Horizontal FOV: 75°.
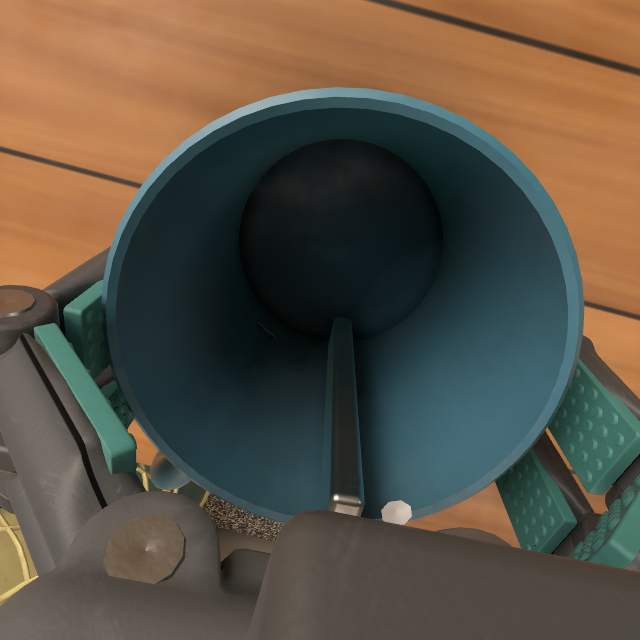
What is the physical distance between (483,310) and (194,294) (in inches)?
3.61

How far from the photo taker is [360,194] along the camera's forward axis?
17.6 cm

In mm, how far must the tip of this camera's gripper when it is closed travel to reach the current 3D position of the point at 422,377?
34

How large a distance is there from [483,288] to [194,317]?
0.302 feet

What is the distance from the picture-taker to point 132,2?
0.163 m

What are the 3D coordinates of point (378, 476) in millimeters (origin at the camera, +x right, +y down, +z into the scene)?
(16, 44, 118)

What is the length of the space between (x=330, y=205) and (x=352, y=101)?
109 mm

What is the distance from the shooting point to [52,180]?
19.0cm

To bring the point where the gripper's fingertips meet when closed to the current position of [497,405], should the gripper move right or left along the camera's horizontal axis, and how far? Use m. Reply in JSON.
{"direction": "right", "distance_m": 0.038}

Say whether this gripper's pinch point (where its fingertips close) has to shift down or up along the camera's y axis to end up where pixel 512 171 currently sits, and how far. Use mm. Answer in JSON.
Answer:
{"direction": "up", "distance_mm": 35}

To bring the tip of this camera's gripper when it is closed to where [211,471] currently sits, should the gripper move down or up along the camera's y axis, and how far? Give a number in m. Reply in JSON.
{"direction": "down", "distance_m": 0.029}

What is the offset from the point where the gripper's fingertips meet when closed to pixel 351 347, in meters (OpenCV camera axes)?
(0.005, 0.001, 0.024)

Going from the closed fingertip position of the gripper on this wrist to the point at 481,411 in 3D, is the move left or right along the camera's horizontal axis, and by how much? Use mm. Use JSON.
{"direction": "right", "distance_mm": 36}

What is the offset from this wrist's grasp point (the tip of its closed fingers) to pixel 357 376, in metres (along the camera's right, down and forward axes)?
(0.008, 0.014, 0.035)

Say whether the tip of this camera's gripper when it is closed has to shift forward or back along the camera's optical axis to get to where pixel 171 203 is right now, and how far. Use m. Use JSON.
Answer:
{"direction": "back", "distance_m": 0.045}

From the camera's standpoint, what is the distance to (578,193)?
17.6cm

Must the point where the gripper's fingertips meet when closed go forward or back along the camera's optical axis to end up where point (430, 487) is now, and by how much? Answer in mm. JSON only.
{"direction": "back", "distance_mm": 29}

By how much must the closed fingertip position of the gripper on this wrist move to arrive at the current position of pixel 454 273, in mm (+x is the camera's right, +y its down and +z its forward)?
(45, -28, 28)

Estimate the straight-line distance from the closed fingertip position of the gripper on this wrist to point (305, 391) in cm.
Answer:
3.2

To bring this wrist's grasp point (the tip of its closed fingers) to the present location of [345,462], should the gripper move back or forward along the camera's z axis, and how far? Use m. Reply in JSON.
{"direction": "back", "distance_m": 0.035}
